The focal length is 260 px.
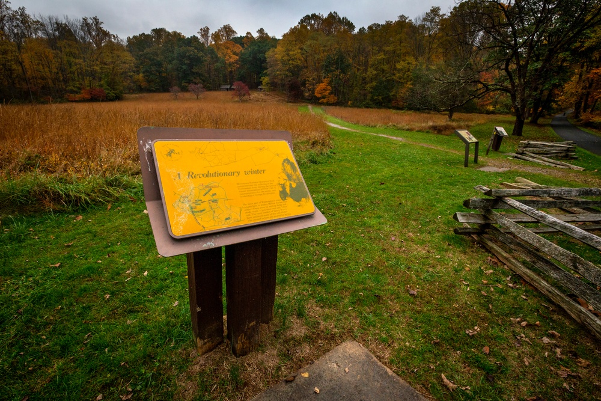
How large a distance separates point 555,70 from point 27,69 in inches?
2142

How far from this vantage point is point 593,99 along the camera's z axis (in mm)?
33656

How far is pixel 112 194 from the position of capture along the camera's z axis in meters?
5.79

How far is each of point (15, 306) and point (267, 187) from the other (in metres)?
3.38

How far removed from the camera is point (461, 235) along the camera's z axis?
516cm

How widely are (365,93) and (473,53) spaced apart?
1172 inches

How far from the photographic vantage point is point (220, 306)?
242 cm

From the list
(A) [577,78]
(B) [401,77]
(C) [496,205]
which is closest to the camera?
(C) [496,205]

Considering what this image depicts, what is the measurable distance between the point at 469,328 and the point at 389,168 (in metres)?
7.29

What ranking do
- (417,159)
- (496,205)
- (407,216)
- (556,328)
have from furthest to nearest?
(417,159) → (407,216) → (496,205) → (556,328)

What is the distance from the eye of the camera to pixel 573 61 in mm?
22406

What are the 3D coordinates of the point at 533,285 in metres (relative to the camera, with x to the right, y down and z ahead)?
(3.34, 1.22, 3.71)

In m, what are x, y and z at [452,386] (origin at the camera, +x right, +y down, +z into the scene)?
(1.42, 1.74, 2.42)

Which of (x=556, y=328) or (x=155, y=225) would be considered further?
(x=556, y=328)

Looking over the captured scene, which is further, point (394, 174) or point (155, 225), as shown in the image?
point (394, 174)

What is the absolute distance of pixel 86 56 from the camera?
134 feet

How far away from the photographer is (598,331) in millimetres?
2814

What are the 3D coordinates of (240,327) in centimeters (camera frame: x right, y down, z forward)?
(-56, 119, 242)

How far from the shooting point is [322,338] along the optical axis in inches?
113

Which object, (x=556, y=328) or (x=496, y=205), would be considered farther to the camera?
(x=496, y=205)

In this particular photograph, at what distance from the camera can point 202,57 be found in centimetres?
6475

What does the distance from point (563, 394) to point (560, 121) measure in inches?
1818

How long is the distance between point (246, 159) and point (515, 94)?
25799mm
